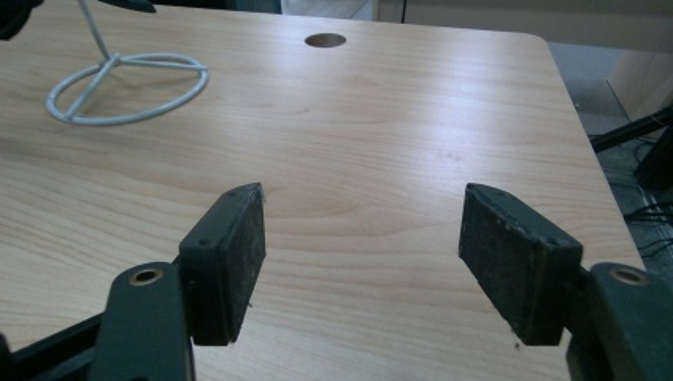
Looking at this photo, is point column 299, row 342 farther from the camera than point column 511, row 111? Format: JSON
Answer: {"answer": false}
For this image, determine the depth of point column 573, row 300. I need it in meters. Format: JSON
Answer: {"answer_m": 0.066}
In this picture, how far from the camera is point column 297, row 353 (meters)? Format: JSON
Answer: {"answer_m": 0.144}
Does point column 473, row 302 or point column 643, row 338 sit farther from the camera? Format: JSON
Answer: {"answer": "point column 473, row 302"}
How far does point column 364, row 105 lie from the point of view of this shot (meters)? Format: JSON
Answer: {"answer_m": 0.294}
